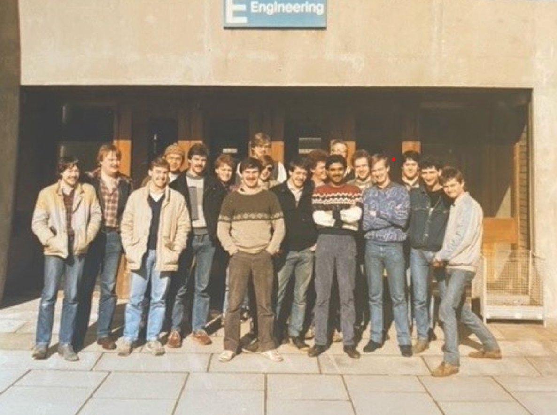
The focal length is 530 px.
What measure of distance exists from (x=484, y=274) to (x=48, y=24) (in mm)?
6306

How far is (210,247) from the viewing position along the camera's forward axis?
5621 mm

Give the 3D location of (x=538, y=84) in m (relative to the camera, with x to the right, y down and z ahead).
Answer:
(3.36, -1.58, 6.80)

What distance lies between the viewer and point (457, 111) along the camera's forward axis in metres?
7.86

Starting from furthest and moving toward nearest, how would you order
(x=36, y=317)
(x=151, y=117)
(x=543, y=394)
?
(x=151, y=117) > (x=36, y=317) > (x=543, y=394)

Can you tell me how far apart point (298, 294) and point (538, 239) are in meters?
3.46

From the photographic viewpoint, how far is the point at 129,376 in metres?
4.67

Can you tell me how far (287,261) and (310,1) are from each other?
3497 millimetres

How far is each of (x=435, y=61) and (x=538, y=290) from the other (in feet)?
10.4

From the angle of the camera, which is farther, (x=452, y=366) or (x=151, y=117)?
(x=151, y=117)

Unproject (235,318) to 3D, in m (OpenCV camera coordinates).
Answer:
(-0.42, 1.09, 5.15)

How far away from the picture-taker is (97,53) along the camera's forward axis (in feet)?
22.5

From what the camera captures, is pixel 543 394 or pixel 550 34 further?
pixel 550 34

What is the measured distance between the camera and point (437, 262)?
202 inches

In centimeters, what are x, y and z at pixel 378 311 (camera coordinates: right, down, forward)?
(102, 106, 540)

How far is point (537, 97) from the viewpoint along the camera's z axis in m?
6.81

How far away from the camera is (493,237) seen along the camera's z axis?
7566 mm

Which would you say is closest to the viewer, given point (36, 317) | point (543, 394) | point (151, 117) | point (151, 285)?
point (543, 394)

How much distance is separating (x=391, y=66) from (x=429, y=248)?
272 centimetres

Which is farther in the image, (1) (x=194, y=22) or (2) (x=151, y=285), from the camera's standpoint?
(1) (x=194, y=22)

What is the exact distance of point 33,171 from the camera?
7762mm

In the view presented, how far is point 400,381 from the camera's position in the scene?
465 centimetres

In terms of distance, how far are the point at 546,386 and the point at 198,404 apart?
9.84 feet
